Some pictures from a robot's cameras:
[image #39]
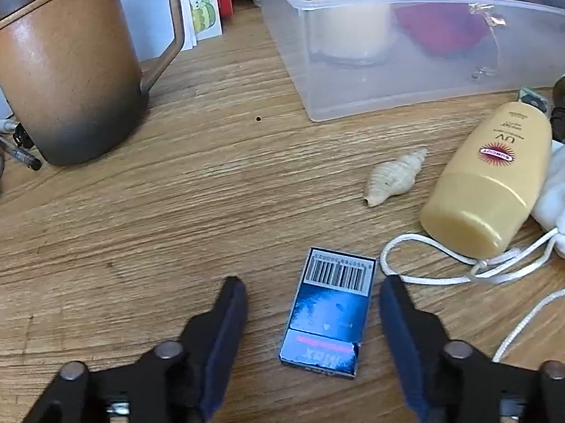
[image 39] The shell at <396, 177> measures 0.016 m across.
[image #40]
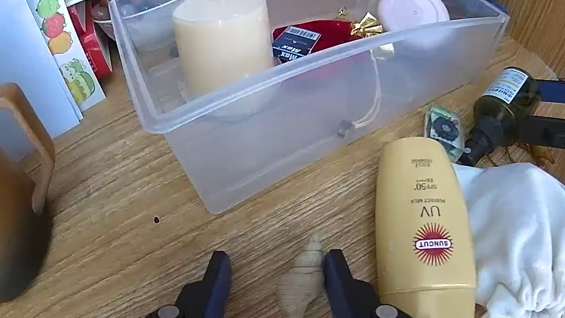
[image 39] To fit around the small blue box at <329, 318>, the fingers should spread 0.027 m.
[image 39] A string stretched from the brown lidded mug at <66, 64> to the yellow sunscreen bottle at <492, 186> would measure 0.203 m.
